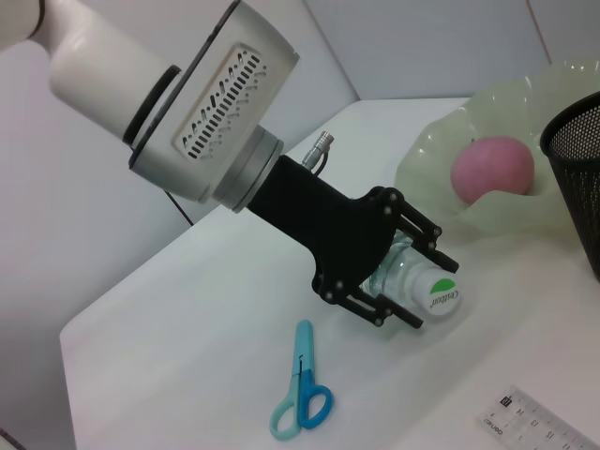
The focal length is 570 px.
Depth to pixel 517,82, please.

Roughly 21.7 in.

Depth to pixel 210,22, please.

Roughly 33.6 in.

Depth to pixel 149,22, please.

Roughly 32.5 in.

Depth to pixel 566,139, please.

Roughly 14.1 in.

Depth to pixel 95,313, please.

Roughly 31.4 in.

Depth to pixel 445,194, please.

Roughly 20.3 in.

